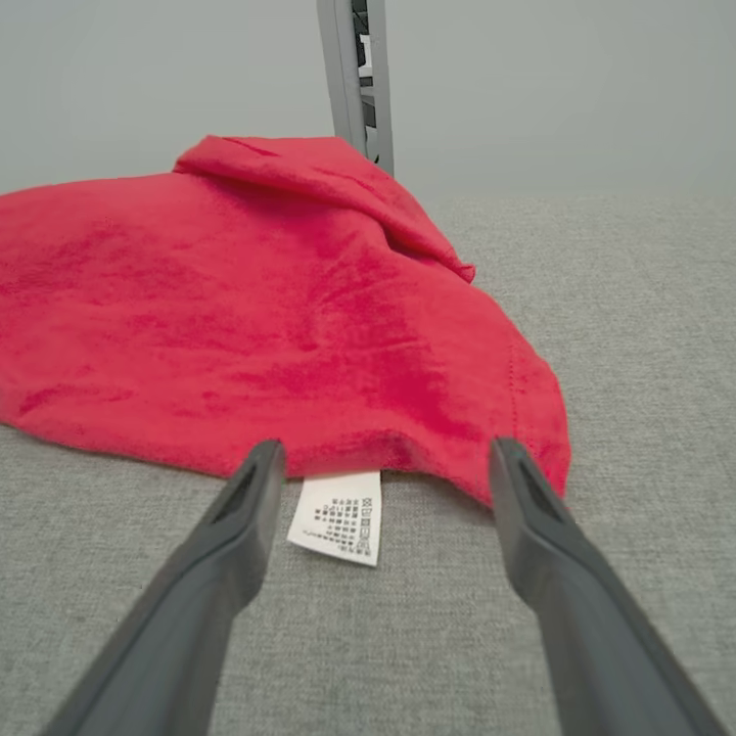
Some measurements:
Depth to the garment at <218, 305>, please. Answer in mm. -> 211 mm
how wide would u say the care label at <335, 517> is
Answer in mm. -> 25 mm
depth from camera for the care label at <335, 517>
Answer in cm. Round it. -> 15 cm
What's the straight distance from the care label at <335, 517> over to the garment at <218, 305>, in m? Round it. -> 0.11 m
